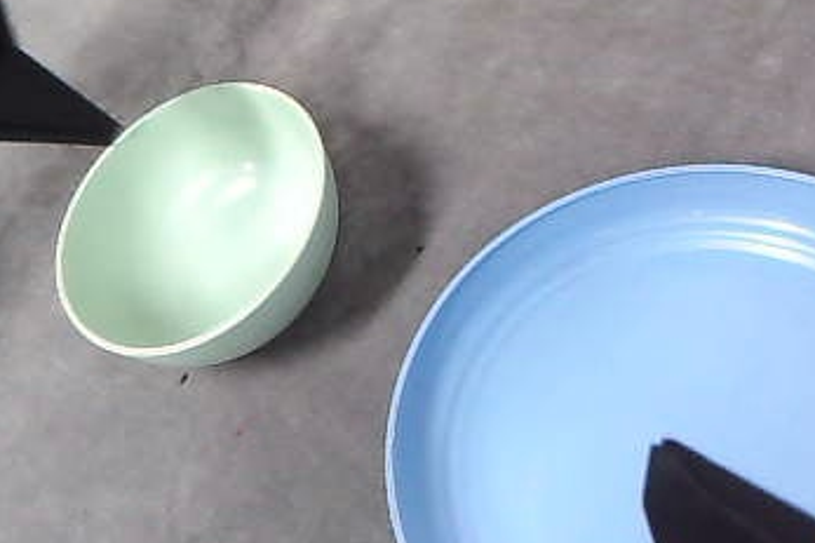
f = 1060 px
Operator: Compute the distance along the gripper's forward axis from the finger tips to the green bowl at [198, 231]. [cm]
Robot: 37.0 centimetres
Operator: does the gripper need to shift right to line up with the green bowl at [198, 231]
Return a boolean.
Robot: false
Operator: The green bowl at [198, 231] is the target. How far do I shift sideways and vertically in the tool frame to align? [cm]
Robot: left 2.8 centimetres, then down 11.7 centimetres
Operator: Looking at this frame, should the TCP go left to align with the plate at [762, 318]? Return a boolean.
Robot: false
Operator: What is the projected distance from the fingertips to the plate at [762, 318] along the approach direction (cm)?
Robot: 22.7 centimetres
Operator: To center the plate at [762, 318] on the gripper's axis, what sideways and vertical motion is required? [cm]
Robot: right 17.5 centimetres, then down 9.2 centimetres
